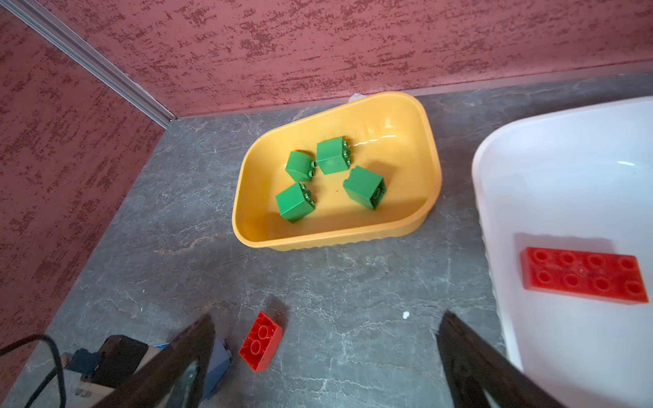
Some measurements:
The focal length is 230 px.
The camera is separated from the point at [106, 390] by 18 cm.
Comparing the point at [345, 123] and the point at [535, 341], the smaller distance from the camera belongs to the point at [535, 341].
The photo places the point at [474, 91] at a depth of 30 cm.
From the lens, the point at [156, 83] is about 56 cm away.
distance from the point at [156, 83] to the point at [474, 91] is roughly 67 cm
